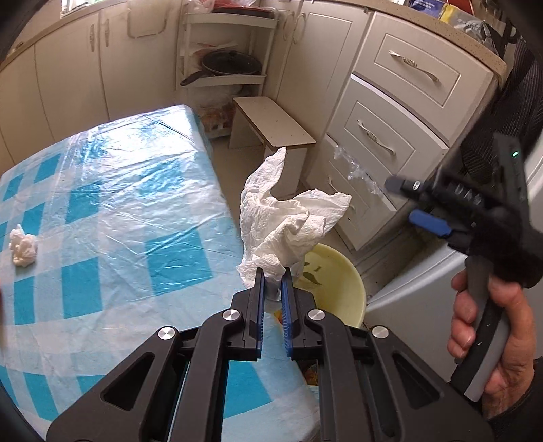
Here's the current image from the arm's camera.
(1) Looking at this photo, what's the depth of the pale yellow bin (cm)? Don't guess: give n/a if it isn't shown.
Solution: Roughly 43cm.
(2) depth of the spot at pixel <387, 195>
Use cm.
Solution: Roughly 49cm.
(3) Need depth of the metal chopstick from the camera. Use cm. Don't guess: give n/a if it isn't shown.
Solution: n/a
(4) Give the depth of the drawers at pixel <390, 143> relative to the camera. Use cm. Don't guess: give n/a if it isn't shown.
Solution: Roughly 43cm.
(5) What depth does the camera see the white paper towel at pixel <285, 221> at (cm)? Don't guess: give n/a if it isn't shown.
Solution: Roughly 11cm.
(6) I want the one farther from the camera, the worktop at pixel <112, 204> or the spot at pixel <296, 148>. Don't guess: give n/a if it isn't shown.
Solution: The spot at pixel <296, 148>.
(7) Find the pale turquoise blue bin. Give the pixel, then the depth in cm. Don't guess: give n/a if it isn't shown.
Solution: n/a
